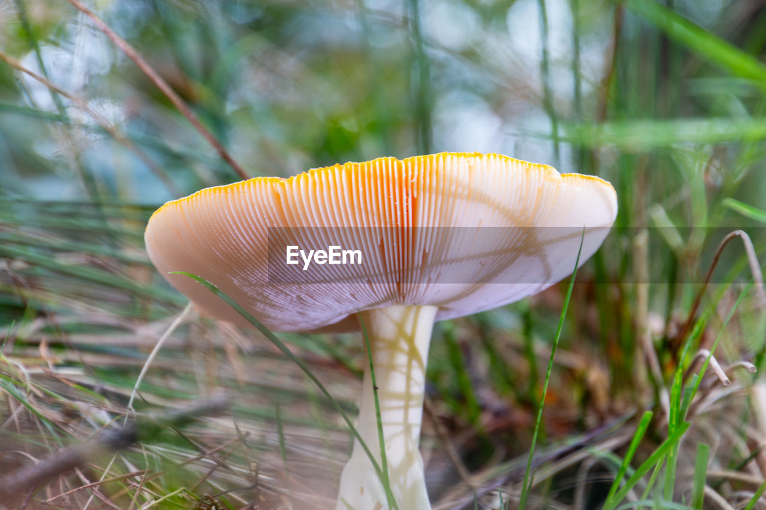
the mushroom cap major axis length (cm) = 12
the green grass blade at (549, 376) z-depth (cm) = 14
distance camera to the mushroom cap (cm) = 14
